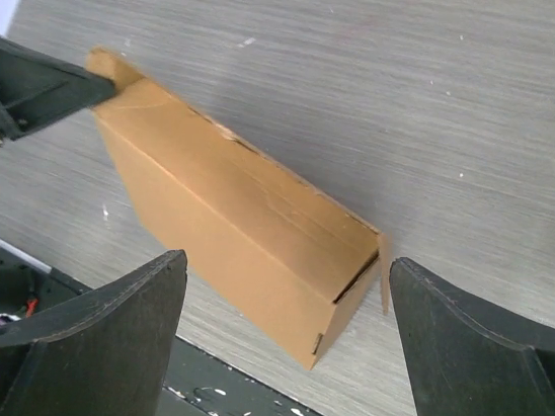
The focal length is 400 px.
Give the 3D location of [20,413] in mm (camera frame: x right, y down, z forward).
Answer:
(-41, 33, 64)

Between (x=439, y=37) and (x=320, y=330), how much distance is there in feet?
1.13

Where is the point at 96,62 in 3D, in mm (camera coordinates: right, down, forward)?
(-144, -117, 323)

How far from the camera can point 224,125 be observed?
1.648 feet

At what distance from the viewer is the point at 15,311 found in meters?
0.53

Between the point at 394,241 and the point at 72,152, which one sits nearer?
the point at 394,241

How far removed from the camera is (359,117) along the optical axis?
0.45 m

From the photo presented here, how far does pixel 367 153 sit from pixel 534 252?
7.65 inches

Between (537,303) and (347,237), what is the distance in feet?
0.76

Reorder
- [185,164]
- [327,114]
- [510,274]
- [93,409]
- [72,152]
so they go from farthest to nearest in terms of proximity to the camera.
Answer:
[72,152] → [327,114] → [510,274] → [185,164] → [93,409]

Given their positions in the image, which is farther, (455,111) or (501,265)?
(455,111)

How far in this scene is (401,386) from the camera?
1.292 ft

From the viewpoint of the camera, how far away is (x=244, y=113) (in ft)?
1.63

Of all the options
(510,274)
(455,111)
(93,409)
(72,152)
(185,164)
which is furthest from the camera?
(72,152)

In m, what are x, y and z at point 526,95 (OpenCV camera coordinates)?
(0.254, -0.115, 0.393)

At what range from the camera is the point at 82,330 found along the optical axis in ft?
0.26

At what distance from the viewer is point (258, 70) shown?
498 millimetres

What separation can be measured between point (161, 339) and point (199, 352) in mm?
373

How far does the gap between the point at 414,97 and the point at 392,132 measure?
0.04 m

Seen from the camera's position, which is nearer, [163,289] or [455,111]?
[163,289]

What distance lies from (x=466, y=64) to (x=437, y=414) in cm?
41.2

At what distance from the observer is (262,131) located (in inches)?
19.06

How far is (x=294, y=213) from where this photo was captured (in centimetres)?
28.1
